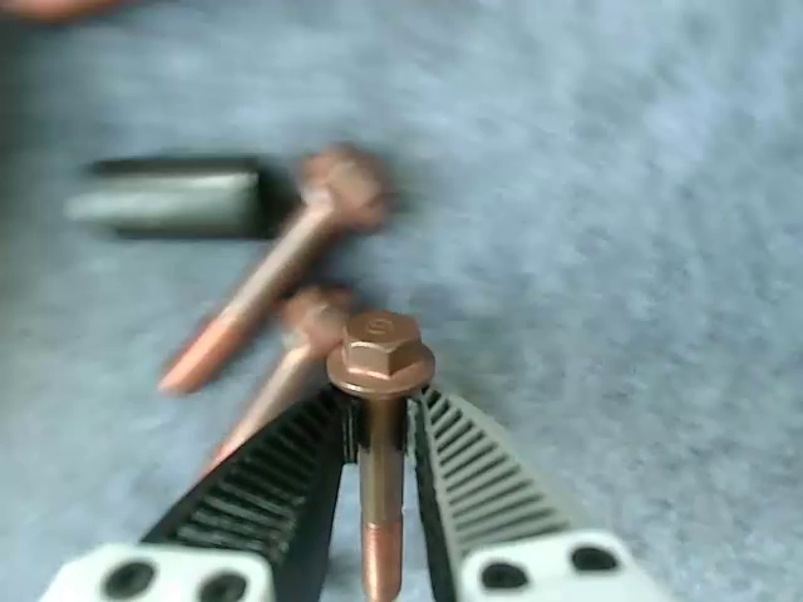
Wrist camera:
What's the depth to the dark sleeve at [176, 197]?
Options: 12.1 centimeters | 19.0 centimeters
12.1 centimeters
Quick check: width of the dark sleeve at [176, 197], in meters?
0.018 meters
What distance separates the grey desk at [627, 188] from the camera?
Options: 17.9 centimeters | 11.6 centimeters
11.6 centimeters
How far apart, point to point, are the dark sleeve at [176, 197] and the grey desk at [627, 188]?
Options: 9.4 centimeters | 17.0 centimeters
9.4 centimeters
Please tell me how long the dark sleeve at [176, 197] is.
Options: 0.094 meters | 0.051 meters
0.051 meters
